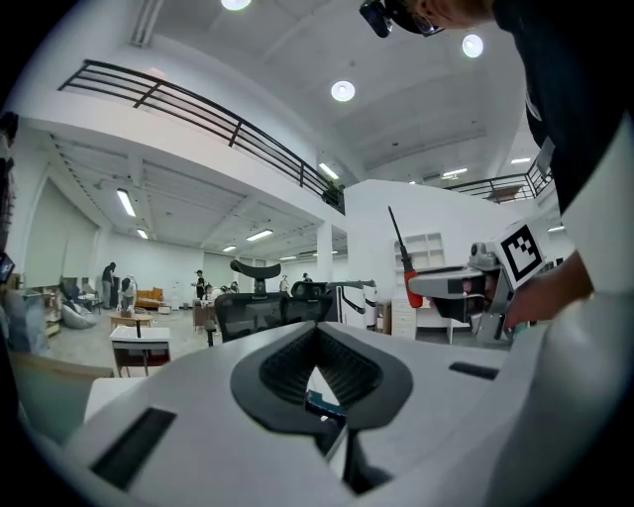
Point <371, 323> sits 2.42 metres from the camera.
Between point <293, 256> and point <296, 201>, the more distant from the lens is point <293, 256>.
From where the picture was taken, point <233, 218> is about 3.03 metres away.
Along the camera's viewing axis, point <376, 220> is 3.28 metres out.
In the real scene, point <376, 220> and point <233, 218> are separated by 3.25 metres, point to point.
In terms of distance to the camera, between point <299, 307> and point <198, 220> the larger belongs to point <198, 220>.
